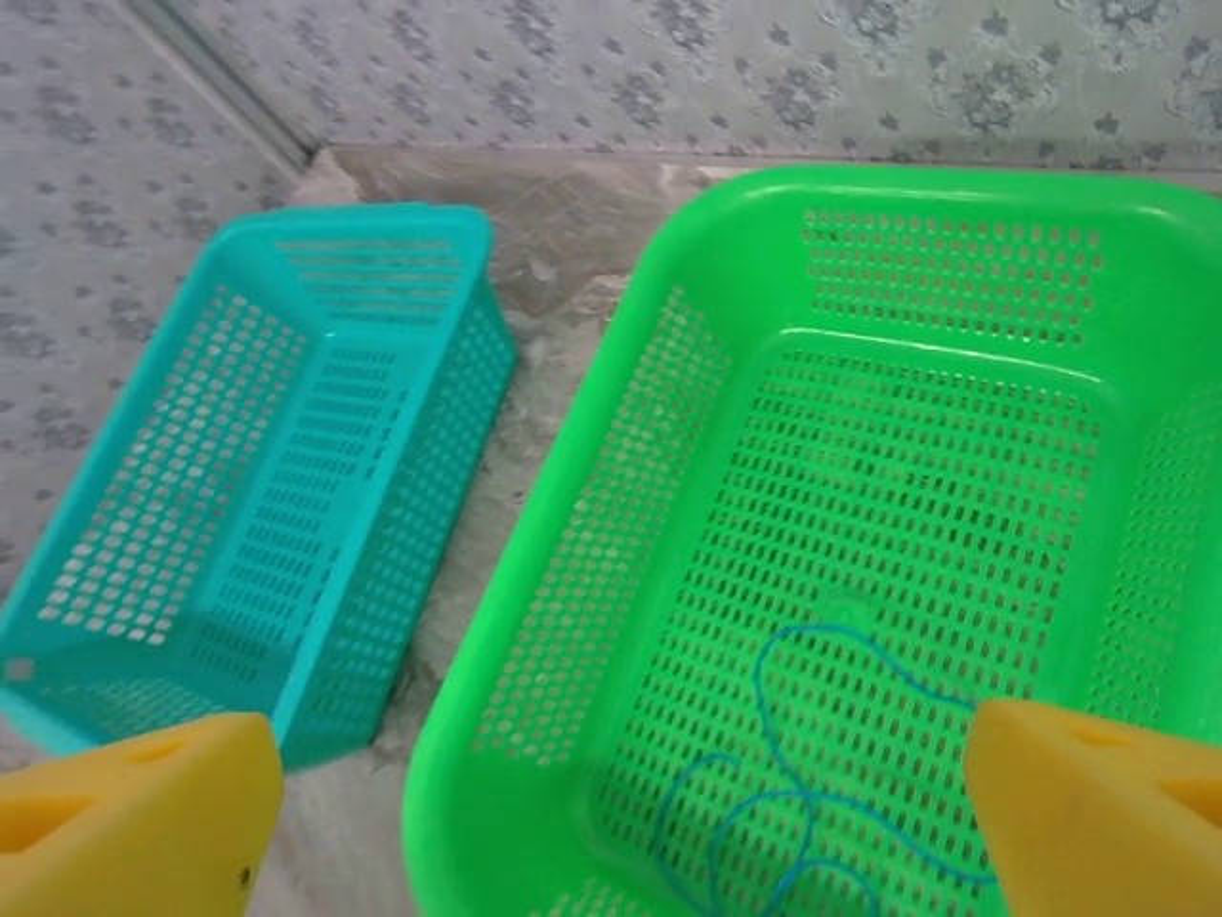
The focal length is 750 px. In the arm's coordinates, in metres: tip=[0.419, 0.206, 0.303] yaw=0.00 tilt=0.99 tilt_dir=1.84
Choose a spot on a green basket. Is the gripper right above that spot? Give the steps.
Green basket: at (902, 409)
Spot straight below the gripper: (865, 820)
Offset right in the image ≈ 0.052 m
Offset up in the image ≈ 0.192 m
Image right, in the arm's axes = (cos(yaw), sin(yaw)) = (cos(0.00), sin(0.00)) = (1.000, 0.000)
Image up, in the arm's axes = (-sin(yaw), cos(yaw)) = (0.000, 1.000)
Move = offset right × image right + offset up × image up = 0.052 × (1.000, 0.000) + 0.192 × (0.000, 1.000) = (0.052, 0.192) m
Target = tip + move = (0.419, 0.206) + (0.052, 0.192) = (0.471, 0.398) m
Distance to move = √(0.052² + 0.192²) = 0.199 m
Lined up (within 0.02 m)? 0.199 ≥ 0.02, so no
